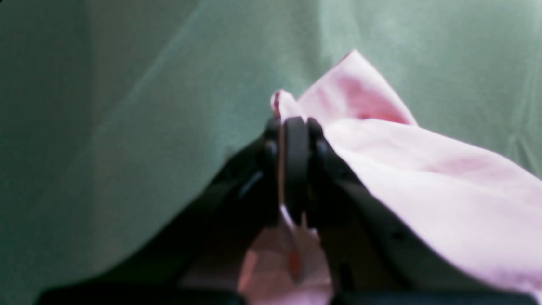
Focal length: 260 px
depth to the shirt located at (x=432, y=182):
0.159 m
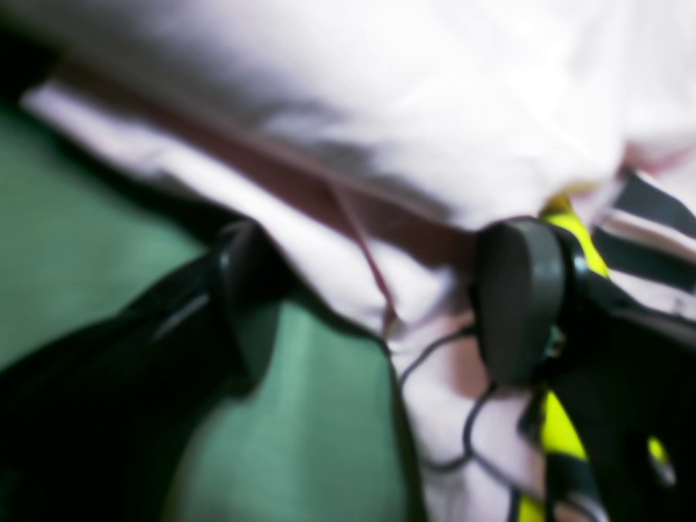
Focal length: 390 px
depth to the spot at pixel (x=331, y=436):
0.106 m
